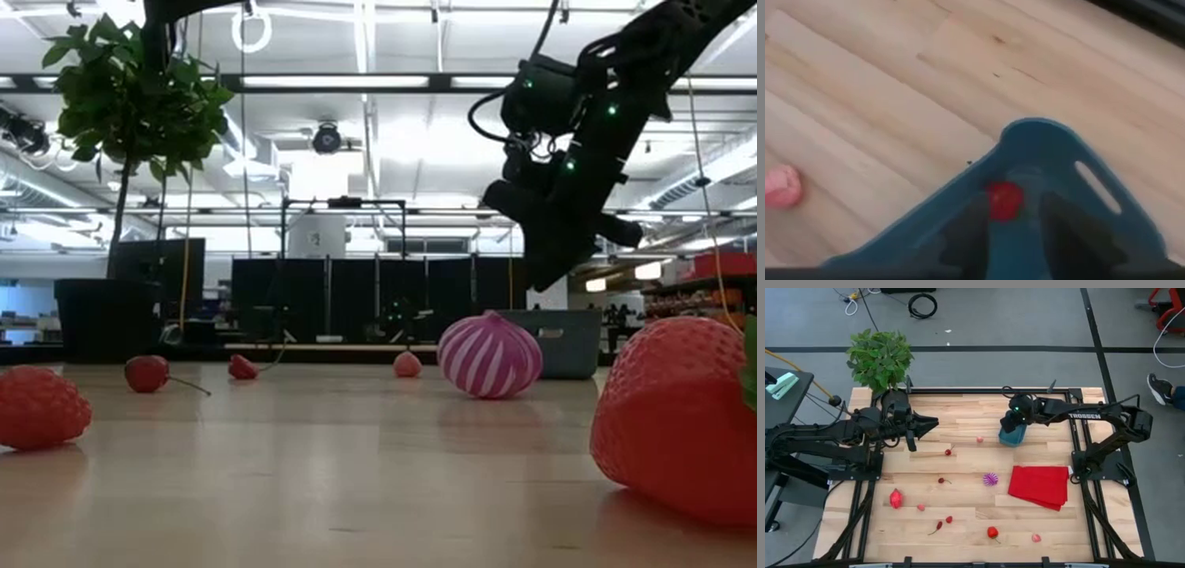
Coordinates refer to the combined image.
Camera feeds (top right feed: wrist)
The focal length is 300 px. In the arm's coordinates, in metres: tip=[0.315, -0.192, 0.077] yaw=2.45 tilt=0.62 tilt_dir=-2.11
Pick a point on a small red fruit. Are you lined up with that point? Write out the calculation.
Small red fruit: pixel (1005, 201)
Spot straight below the gripper: (1020, 212)
Gap right in the picture ≈ -0.009 m
Gap up in the picture ≈ 0.006 m
Picture right, in the arm's axes = (cos(yaw), sin(yaw)) = (cos(2.45), sin(2.45)) = (-0.770, 0.638)
Picture up, in the arm's axes = (-sin(yaw), cos(yaw)) = (-0.638, -0.770)
Move = gap right × picture right + gap up × picture up = -0.009 × (-0.770, 0.638) + 0.006 × (-0.638, -0.770) = (0.003, -0.010) m
Target = tip + move = (0.315, -0.192) + (0.003, -0.010) = (0.318, -0.202) m
Length of the move = √(0.003² + (-0.010)²) = 0.010 m
Lined up (within 0.02 m)? 0.010 < 0.02, so yes
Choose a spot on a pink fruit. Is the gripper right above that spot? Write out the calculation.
Pink fruit: pixel (778, 185)
Spot straight below the gripper: (1020, 212)
Gap right in the picture ≈ -0.162 m
Gap up in the picture ≈ 0.017 m
Picture right, in the arm's axes = (cos(yaw), sin(yaw)) = (cos(2.45), sin(2.45)) = (-0.770, 0.638)
Picture up, in the arm's axes = (-sin(yaw), cos(yaw)) = (-0.638, -0.770)
Move = gap right × picture right + gap up × picture up = -0.162 × (-0.770, 0.638) + 0.017 × (-0.638, -0.770) = (0.114, -0.116) m
Target = tip + move = (0.315, -0.192) + (0.114, -0.116) = (0.429, -0.308) m
Length of the move = √(0.114² + (-0.116)²) = 0.163 m
Lined up (within 0.02 m)? 0.163 ≥ 0.02, so no
